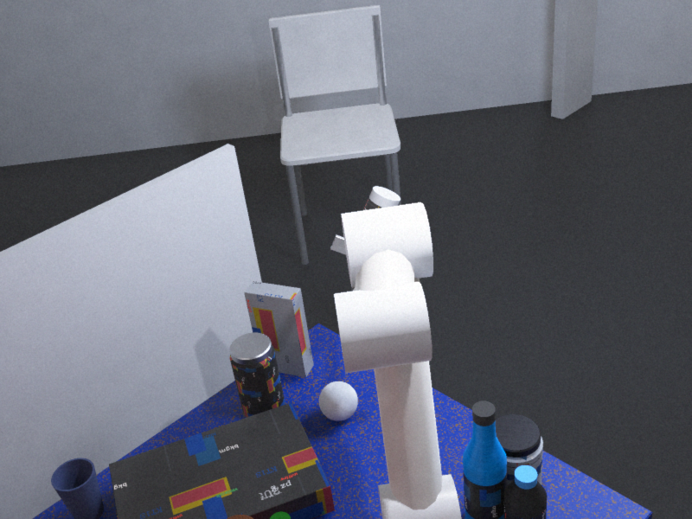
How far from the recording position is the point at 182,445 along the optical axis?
1306 mm

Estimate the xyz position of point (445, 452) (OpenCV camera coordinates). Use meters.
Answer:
(0.161, 0.314, 1.307)

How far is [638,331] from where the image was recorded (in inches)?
102.79

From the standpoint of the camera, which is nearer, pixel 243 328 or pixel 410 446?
pixel 410 446

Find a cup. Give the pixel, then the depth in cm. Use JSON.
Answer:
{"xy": [83, 496], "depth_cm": 122.4}

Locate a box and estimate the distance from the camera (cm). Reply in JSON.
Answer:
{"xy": [227, 473], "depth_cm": 124.5}

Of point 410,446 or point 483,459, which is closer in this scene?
point 410,446

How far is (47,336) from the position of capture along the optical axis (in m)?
1.42

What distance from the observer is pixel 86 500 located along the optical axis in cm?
123.2

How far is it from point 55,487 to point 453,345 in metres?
1.64

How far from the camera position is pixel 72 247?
1392mm

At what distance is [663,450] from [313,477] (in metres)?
1.35

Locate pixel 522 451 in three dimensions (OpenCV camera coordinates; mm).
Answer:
(249, 270, 1133)

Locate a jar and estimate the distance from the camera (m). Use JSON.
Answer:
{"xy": [256, 374], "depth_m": 1.347}

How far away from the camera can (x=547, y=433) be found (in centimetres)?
229.0

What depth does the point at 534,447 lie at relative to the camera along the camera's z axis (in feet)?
3.73

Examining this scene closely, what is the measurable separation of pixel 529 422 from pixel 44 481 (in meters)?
0.92

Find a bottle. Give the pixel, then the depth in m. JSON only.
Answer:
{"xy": [525, 496], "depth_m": 1.077}

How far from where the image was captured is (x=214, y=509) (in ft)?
3.90

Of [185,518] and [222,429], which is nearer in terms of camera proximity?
[185,518]

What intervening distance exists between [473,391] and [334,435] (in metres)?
1.18
